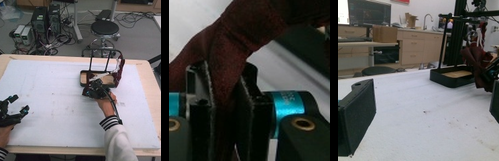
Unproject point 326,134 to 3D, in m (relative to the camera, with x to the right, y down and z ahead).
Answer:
(0.019, 0.013, 0.071)

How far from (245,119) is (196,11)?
105 mm

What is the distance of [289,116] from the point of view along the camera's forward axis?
0.255ft

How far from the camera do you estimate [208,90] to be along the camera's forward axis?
0.277ft

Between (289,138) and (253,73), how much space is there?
0.033 meters

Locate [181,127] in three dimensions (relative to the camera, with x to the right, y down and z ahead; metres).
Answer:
(-0.017, 0.012, 0.066)

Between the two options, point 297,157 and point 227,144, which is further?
point 227,144

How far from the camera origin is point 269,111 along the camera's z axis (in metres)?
0.082

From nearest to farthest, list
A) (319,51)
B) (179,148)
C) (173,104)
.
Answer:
(179,148) → (173,104) → (319,51)

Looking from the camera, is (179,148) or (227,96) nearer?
(179,148)

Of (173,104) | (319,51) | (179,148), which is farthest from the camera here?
(319,51)

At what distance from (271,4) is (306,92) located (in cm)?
3.2

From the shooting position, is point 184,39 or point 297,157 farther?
point 184,39

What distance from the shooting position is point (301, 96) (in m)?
0.090

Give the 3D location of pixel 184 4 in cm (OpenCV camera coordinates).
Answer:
(-4.3, -5.0, 16.8)

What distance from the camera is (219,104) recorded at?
3.47 inches

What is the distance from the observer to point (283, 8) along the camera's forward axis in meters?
0.077

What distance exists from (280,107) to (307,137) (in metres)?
0.017

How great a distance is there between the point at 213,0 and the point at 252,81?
0.323ft

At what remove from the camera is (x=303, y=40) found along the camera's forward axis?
152 millimetres

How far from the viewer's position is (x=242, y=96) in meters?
0.088

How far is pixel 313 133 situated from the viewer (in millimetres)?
72

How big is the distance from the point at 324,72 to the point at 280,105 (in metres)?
0.082
